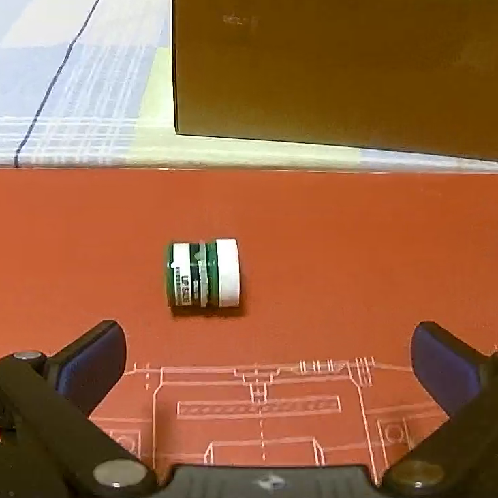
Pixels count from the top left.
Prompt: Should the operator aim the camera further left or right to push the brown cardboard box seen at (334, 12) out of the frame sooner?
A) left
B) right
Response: A)

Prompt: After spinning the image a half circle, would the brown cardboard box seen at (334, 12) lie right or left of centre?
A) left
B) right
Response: A)

